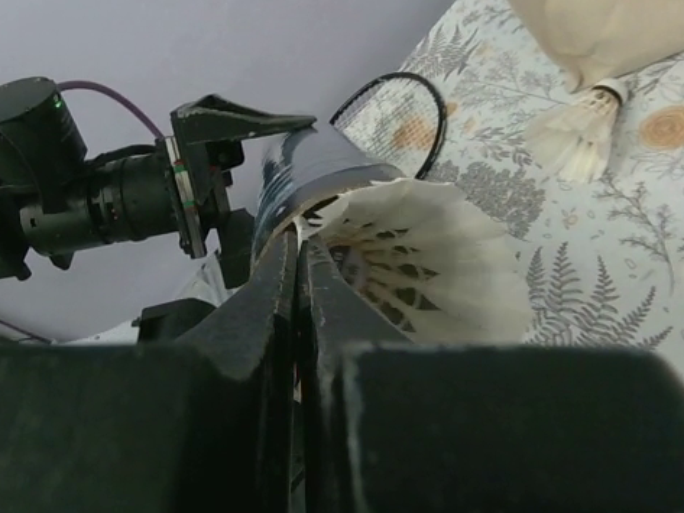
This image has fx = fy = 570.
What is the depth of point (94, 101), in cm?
69.8
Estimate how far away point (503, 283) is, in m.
0.168
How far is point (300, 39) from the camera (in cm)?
74.2
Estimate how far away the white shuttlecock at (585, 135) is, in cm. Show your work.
Actual size ≈ 5.2 cm
Endpoints: (570, 106), (604, 170)
Size in the image = √((604 − 570)² + (170 − 106)²) = 72 px
Distance = focal length × actual size / size in the image = 570 × 5.2 / 72 = 41.2 cm
